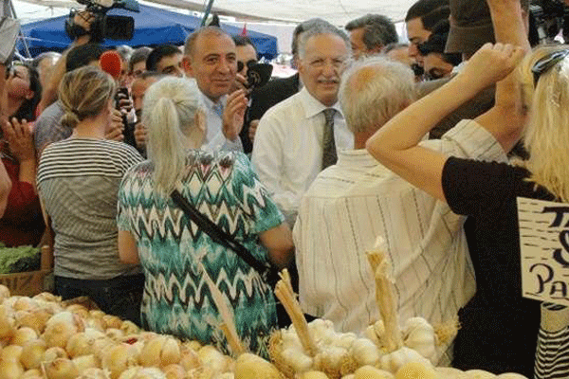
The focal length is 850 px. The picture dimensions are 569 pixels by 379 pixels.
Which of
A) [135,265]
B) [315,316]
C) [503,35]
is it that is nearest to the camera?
[503,35]

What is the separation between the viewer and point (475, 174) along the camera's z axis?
5.80ft

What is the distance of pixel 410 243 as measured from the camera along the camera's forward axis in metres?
2.07

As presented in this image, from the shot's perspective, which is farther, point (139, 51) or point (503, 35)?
point (139, 51)

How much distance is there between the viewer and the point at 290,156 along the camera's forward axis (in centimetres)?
311

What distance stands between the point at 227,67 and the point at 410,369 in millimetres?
2447

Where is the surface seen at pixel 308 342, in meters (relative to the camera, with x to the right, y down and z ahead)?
(0.05, 0.29, 1.60)

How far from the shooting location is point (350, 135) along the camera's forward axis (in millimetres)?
3197

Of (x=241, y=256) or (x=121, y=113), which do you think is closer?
(x=241, y=256)

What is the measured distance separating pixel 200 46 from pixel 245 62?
3.77 ft

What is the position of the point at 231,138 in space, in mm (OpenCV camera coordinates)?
(-202, -195, 3277)

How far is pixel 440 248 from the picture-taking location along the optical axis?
2.08 m

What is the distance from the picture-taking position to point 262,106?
394cm

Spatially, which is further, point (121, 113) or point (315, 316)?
point (121, 113)

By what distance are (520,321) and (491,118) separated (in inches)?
19.1

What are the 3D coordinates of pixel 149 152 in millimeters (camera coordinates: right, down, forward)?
(-405, -112, 2553)

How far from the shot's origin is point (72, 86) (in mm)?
3092

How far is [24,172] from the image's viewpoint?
3.78 metres

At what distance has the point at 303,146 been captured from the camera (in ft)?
10.3

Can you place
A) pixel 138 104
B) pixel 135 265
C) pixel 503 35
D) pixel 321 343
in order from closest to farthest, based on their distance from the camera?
pixel 321 343
pixel 503 35
pixel 135 265
pixel 138 104

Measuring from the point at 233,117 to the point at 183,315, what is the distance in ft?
3.02

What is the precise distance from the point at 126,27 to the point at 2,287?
2.72m

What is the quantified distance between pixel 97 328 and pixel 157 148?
595 millimetres
